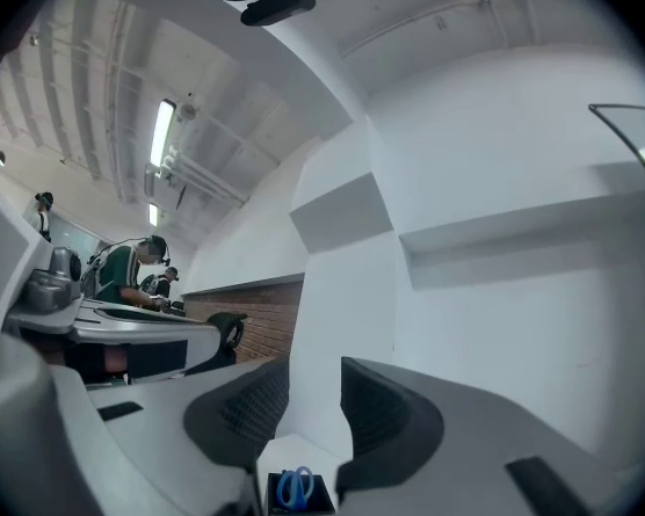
Q: What is the Euclidean distance between the point at (256, 153) and the point at (182, 258), in centimetres? Leave out the unit.
A: 415
Q: What is the Euclidean distance between the point at (191, 317) and the point at (231, 210), in centimetres? Leave out the unit.
A: 211
Q: What is the Euclidean distance between the point at (367, 167) and the point at (261, 235), in centimetres? Leave out the unit.
A: 112
Q: What distance is the point at (191, 317) from the camera at, in centimetres? Leave out the unit.
A: 267
Q: Depth reading at the point at (256, 153), in centimetres? Leave out the unit.
A: 200
Q: What's the camera depth reading for the point at (231, 210), in centimetres? Leave out the unit.
A: 296
Q: Compute the depth of the point at (182, 258) in camera coordinates. (in centimetres) Leave out the unit.
A: 429
